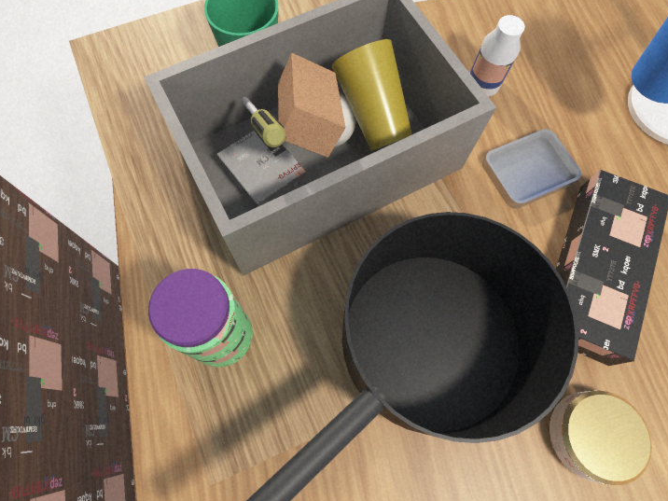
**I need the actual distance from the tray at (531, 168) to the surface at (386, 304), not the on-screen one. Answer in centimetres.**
The distance is about 25.7 cm.

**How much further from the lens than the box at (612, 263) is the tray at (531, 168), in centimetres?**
It's 8.5 cm deeper.

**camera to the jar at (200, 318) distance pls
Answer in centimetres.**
It's 36.8 cm away.

